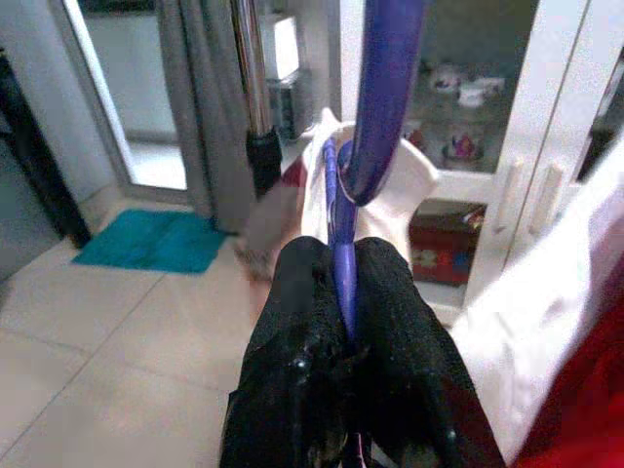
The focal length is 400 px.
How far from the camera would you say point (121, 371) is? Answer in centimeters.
97
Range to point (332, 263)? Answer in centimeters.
8
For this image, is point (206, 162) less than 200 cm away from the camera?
Yes.
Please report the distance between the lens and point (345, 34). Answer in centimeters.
69
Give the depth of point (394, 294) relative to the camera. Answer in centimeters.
7
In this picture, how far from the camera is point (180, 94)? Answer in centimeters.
114
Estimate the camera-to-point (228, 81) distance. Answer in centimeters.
109
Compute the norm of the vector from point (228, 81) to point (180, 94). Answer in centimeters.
16
